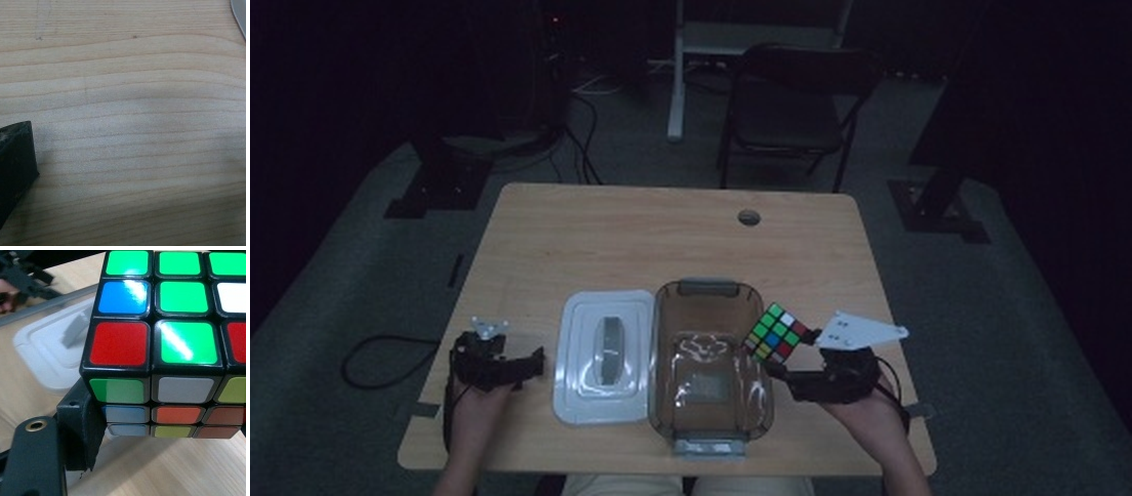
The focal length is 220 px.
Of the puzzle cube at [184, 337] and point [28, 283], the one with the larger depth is point [28, 283].
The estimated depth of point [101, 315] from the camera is 2.8 in.
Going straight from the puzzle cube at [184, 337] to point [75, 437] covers 1.8 in.
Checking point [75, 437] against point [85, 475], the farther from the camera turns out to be point [85, 475].
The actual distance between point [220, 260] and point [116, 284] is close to 1.5 in.
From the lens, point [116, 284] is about 3.0 in away.
